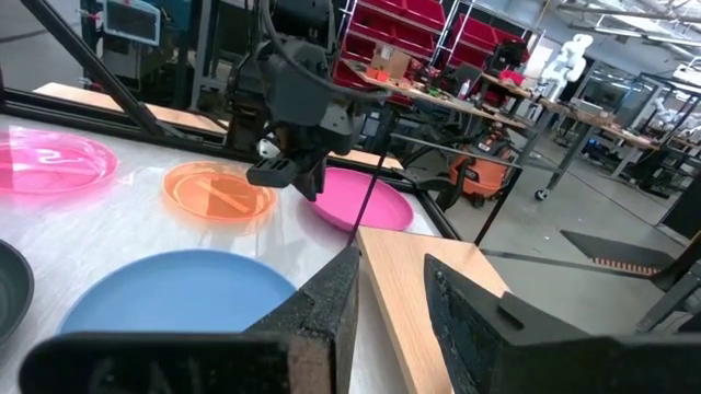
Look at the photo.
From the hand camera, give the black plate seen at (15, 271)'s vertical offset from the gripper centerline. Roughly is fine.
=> 10 cm down
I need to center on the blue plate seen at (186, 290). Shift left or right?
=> left
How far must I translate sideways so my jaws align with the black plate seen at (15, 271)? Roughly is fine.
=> 28 cm to the left
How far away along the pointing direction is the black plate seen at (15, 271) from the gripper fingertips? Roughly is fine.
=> 15 cm
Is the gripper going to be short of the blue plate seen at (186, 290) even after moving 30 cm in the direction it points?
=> no
